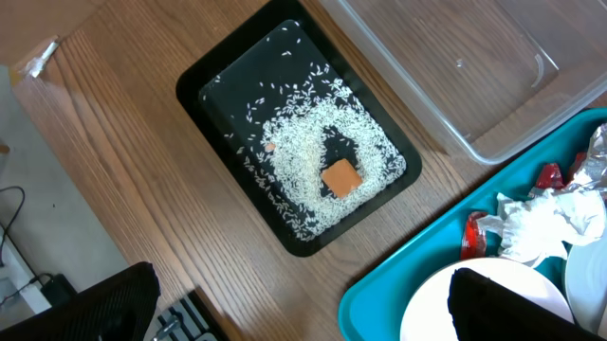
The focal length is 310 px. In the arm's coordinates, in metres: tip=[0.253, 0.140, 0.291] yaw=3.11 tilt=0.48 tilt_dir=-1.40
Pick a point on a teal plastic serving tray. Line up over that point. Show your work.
Teal plastic serving tray: at (374, 303)
Where the gripper would land: (327, 201)
Error right in the image ≈ 0.060 m
Error up in the image ≈ -0.126 m
Image right, in the arm's axes = (cos(yaw), sin(yaw)) = (cos(3.11), sin(3.11)) = (-1.000, 0.032)
Image up, in the arm's axes = (-sin(yaw), cos(yaw)) = (-0.032, -1.000)
Move = error right * image right + error up * image up = 0.060 * (-1.000, 0.032) + (-0.126) * (-0.032, -1.000) = (-0.056, 0.128) m
Goal = tip + move = (0.253, 0.140) + (-0.056, 0.128) = (0.197, 0.268) m
Distance to move = sqrt((-0.056)^2 + 0.128^2) = 0.140 m
Lined up before the move (within 0.02 m)? 0.140 >= 0.02, so no
